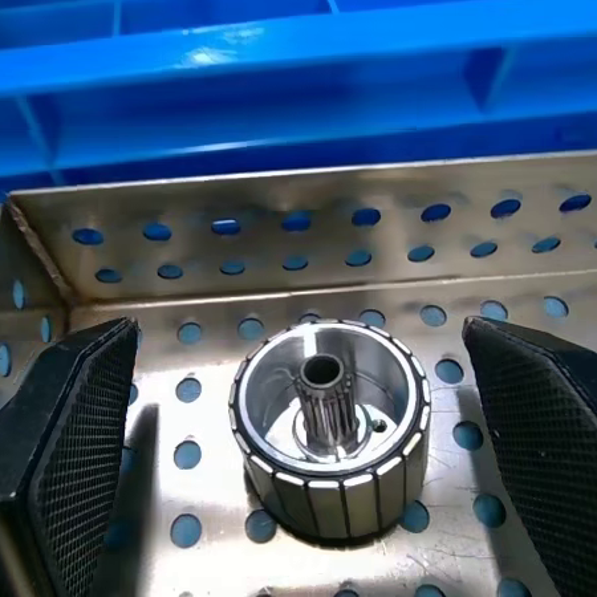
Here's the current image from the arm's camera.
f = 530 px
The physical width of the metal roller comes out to 0.032 m.
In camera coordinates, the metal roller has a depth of 0.086 m.
